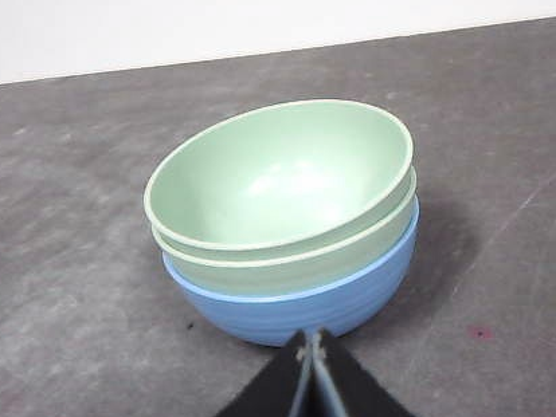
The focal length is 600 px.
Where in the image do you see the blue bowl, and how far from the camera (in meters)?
[302,303], 0.265 meters

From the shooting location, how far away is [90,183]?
0.548 m

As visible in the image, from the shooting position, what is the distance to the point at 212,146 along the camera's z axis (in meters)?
0.350

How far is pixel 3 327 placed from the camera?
38.2 centimetres

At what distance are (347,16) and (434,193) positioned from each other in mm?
389

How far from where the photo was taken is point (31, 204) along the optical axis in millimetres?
533

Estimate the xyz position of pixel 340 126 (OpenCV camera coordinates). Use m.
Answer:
(0.036, -0.047, 0.344)

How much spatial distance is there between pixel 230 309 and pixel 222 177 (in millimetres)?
105

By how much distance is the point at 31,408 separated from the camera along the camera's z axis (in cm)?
31.7

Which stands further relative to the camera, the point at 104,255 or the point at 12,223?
the point at 12,223

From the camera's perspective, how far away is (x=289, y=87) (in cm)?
65.7

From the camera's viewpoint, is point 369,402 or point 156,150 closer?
point 369,402

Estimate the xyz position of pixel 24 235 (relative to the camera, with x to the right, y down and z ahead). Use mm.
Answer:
(-196, 21, 484)

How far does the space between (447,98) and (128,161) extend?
298 millimetres

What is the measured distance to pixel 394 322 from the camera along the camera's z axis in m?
0.314

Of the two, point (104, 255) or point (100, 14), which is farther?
point (100, 14)

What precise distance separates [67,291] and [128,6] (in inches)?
19.80

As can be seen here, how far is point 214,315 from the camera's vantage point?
288 mm
